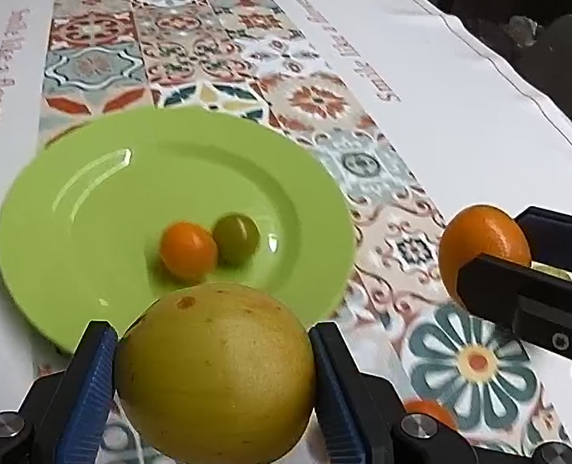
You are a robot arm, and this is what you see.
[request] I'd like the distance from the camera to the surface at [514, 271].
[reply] 124 millimeters.
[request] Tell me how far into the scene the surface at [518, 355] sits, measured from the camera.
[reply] 285 millimeters.
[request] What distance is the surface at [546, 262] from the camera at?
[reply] 153 millimeters.
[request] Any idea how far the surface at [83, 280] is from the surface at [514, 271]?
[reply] 223 millimeters.
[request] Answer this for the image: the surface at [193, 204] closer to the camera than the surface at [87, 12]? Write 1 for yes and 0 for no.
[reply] 1
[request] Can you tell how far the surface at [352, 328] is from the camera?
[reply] 280 millimeters.
